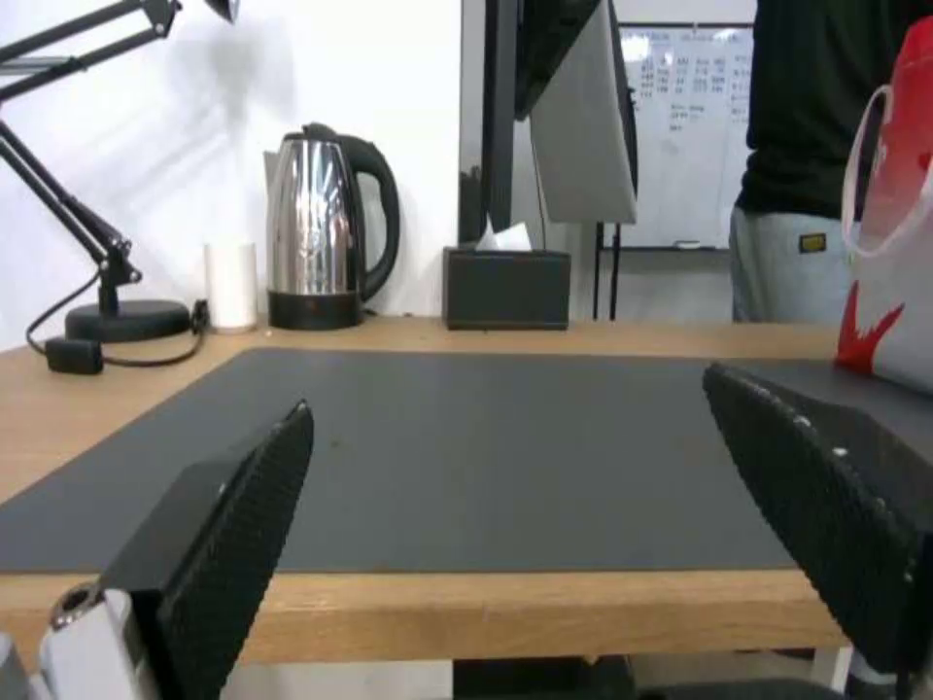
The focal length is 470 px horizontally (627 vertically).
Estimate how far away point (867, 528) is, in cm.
7.3
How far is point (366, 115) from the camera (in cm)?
79.2
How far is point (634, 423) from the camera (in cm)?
39.2
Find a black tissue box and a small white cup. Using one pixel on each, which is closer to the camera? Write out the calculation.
Black tissue box: at (505, 289), depth ≈ 74.5 cm
Small white cup: at (232, 286), depth ≈ 66.0 cm
Comparison: 66.0 < 74.5
Answer: small white cup
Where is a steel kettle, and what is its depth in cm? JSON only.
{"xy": [326, 227], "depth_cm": 68.8}
